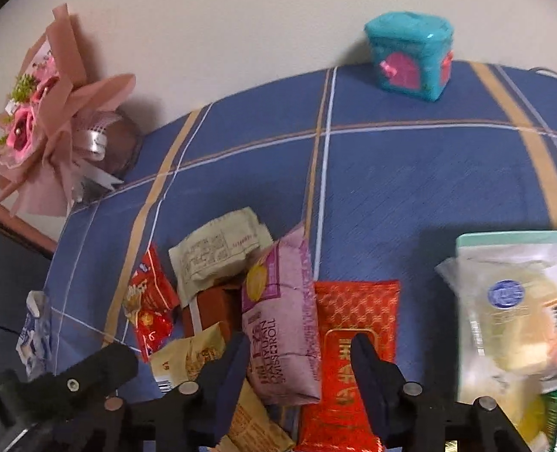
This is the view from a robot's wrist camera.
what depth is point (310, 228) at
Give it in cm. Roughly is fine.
Roughly 19 centimetres.
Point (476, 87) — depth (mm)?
Roughly 205 millimetres.
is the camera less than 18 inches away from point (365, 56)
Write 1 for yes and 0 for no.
1
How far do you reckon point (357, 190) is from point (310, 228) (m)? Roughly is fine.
Roughly 0.05 metres.
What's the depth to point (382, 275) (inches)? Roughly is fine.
Roughly 6 inches.
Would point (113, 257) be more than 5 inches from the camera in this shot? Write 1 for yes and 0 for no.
1
